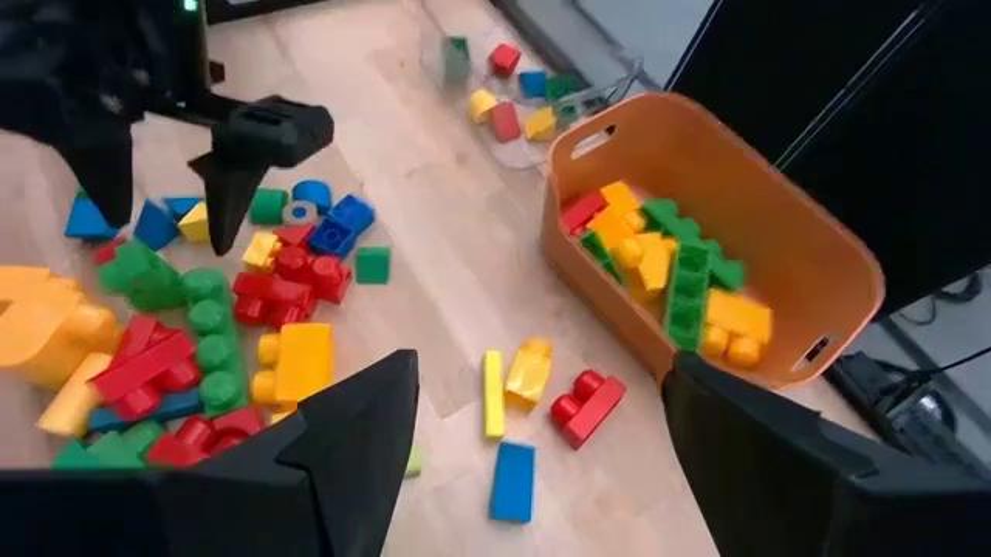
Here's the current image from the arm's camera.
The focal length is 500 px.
Do we move right or left to line up with the small green block near (373, 260)?

Left

What three-part shift, in the hand's frame, reaches the blue block near (511, 503) (centimeters)? Roughly is fine.

0 cm to the left, 23 cm down, 20 cm forward

How far is it, along the gripper's heading, from the fingertips to the small green block near (373, 260) (centimeters)? Roughly is fine.

35 cm

